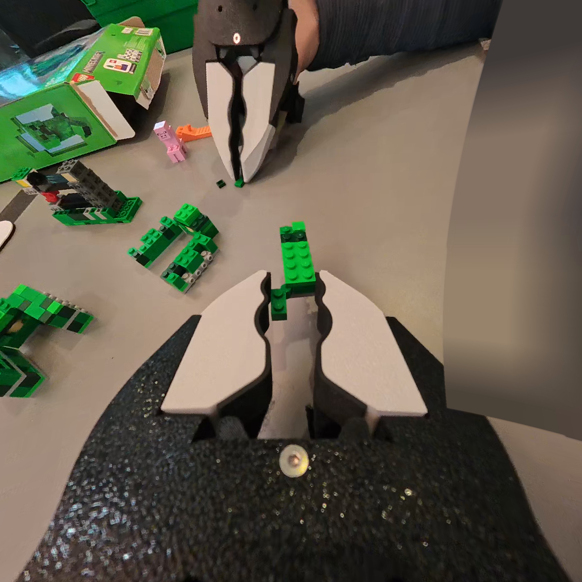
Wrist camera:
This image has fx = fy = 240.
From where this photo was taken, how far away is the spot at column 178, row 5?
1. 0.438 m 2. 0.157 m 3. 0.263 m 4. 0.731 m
1
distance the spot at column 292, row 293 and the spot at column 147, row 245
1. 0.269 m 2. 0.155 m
2
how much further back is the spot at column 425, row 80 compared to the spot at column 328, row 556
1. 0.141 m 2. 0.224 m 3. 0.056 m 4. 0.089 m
2
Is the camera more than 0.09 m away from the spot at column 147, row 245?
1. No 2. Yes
2
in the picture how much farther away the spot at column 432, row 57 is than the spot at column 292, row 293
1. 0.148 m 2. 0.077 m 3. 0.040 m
1
